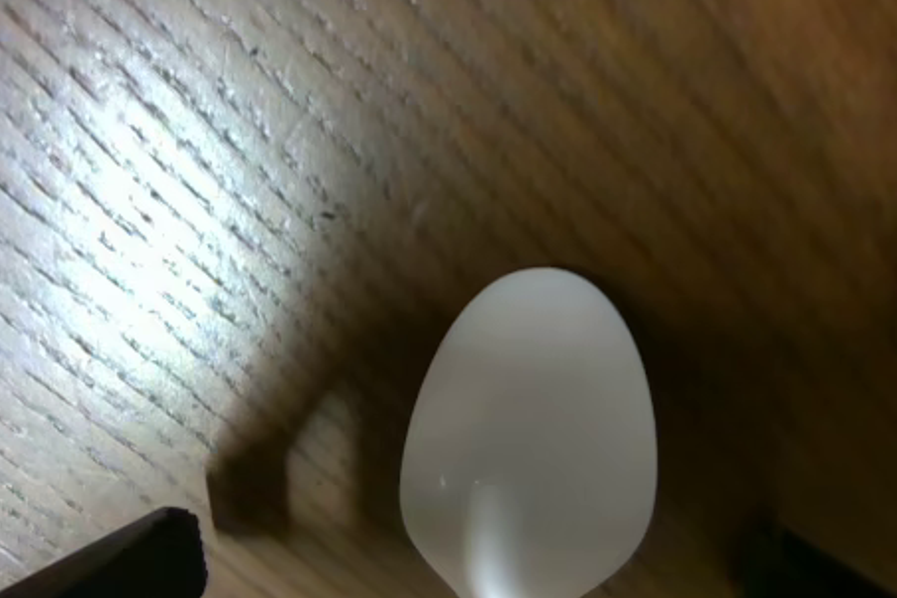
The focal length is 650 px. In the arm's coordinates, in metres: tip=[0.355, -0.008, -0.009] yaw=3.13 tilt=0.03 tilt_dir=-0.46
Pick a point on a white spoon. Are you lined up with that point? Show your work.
White spoon: at (519, 464)
Going straight down, the gripper lands at: (464, 567)
Offset right in the image ≈ 0.007 m
Offset up in the image ≈ 0.023 m
Image right, in the arm's axes = (cos(yaw), sin(yaw)) = (cos(3.13), sin(3.13)) = (-1.000, 0.012)
Image up, in the arm's axes = (-sin(yaw), cos(yaw)) = (-0.012, -1.000)
Move = offset right * image right + offset up * image up = 0.007 * (-1.000, 0.012) + 0.023 * (-0.012, -1.000) = (-0.007, -0.023) m
Target = tip + move = (0.355, -0.008) + (-0.007, -0.023) = (0.348, -0.031) m
Length of the move = sqrt((-0.007)^2 + (-0.023)^2) = 0.024 m
Lined up (within 0.02 m)? 0.024 >= 0.02, so no
